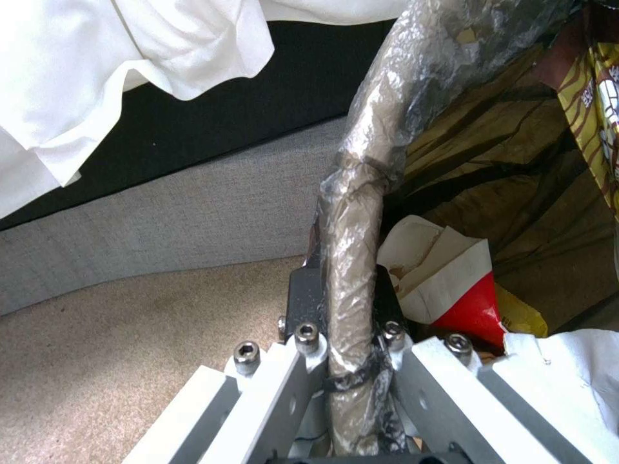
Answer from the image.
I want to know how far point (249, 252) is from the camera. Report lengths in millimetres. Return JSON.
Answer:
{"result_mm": 559}
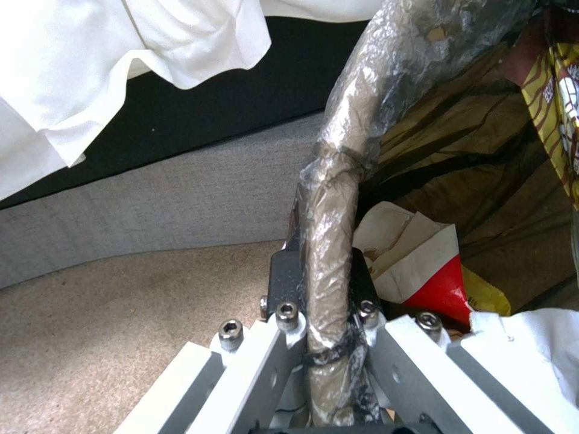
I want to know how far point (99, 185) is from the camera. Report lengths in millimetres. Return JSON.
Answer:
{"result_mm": 484}
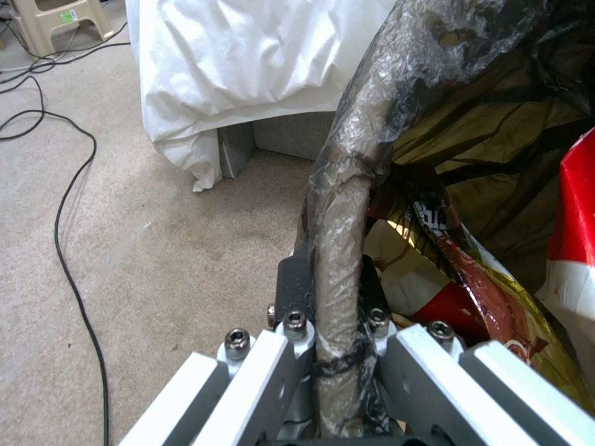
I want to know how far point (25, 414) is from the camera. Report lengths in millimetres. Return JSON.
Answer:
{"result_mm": 465}
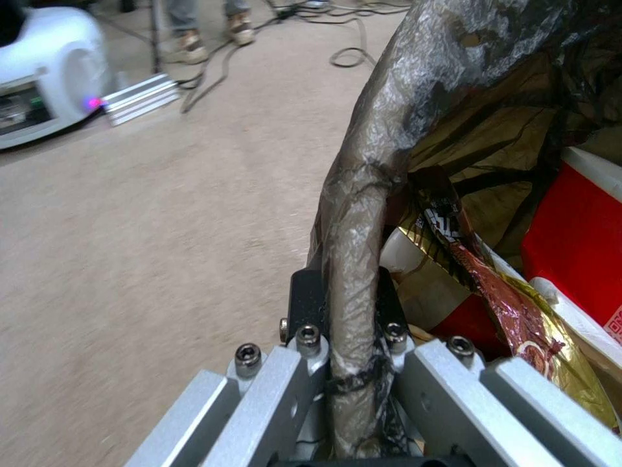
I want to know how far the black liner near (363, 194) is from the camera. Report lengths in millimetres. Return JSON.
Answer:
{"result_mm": 106}
